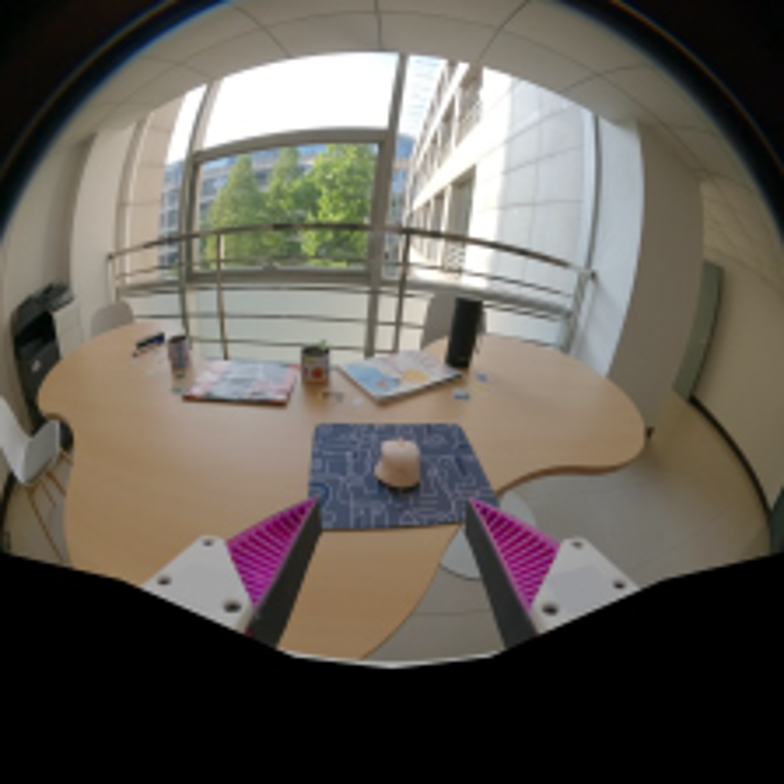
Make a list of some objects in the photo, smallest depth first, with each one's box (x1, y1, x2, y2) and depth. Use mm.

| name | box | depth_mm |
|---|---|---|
| dark blue patterned mat | [308, 424, 497, 528] | 470 |
| mug | [301, 346, 329, 385] | 686 |
| mug | [168, 336, 189, 378] | 701 |
| magazine | [182, 360, 298, 402] | 703 |
| magazine | [340, 350, 462, 402] | 821 |
| black cylindrical speaker | [444, 298, 483, 368] | 831 |
| white chair | [420, 290, 455, 346] | 1563 |

